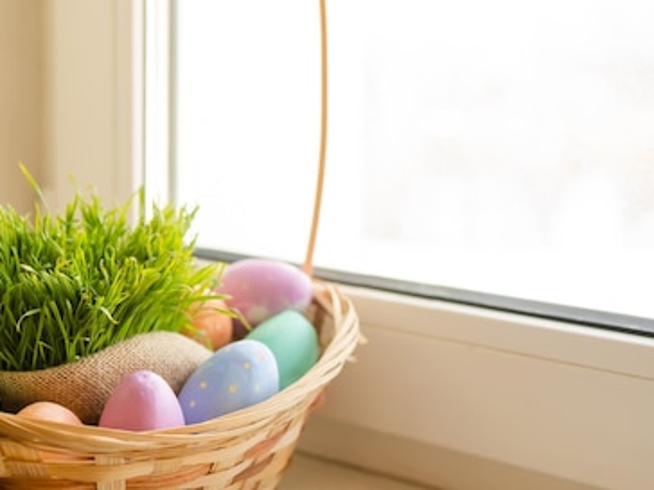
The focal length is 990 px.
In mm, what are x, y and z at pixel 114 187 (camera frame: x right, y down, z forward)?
(-192, -52, 886)

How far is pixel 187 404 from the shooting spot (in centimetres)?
58

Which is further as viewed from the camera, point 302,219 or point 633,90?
point 302,219

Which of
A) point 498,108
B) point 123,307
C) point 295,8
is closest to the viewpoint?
point 123,307

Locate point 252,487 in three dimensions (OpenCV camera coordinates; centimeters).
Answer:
(-5, 15, 60)

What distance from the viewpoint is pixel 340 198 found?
824 millimetres

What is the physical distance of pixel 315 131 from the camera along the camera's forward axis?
84cm

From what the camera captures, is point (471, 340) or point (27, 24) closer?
point (471, 340)

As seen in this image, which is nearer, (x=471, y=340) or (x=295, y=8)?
(x=471, y=340)

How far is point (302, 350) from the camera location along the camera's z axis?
656 millimetres

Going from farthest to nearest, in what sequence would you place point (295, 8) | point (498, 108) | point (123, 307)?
point (295, 8)
point (498, 108)
point (123, 307)

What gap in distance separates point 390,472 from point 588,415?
18 cm

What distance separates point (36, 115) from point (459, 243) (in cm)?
42

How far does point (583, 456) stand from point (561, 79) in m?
0.25

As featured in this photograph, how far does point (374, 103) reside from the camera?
0.78 m

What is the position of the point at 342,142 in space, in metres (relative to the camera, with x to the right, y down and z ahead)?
(0.01, -0.08, 0.81)

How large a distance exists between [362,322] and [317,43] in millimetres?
242

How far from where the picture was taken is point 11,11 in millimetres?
879

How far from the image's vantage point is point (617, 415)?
2.07 feet

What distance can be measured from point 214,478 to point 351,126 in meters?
0.35

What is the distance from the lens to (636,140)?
0.64 m

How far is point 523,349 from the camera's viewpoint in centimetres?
66

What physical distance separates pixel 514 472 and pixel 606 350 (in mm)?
121
